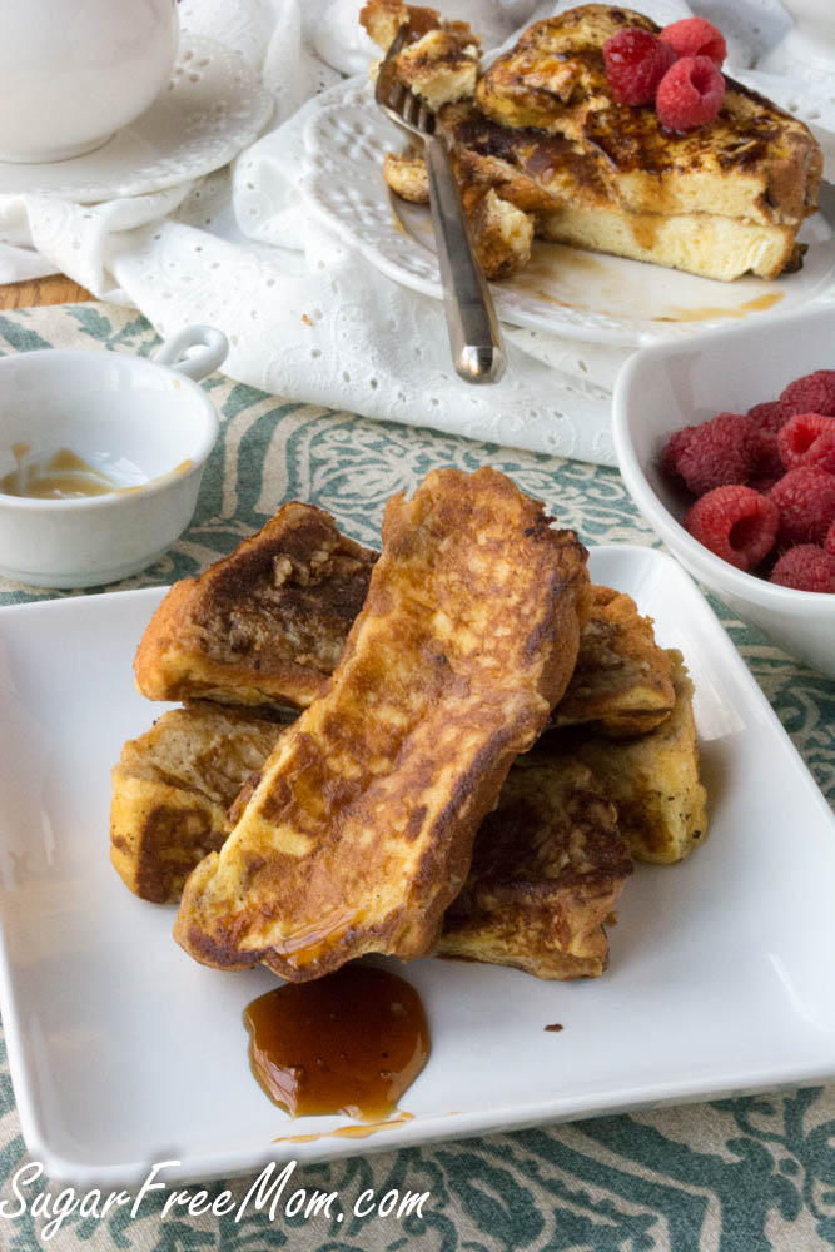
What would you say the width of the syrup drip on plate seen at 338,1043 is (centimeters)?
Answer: 4 centimeters wide.
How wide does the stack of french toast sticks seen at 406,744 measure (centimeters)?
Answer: Around 13 centimeters across.
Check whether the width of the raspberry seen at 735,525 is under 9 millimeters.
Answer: no
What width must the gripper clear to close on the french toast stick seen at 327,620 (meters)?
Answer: That'd be about 0.04 meters.
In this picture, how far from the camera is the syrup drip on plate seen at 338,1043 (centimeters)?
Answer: It's 41 centimeters away.
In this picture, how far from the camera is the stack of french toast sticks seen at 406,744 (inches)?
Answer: The depth is 17 inches.
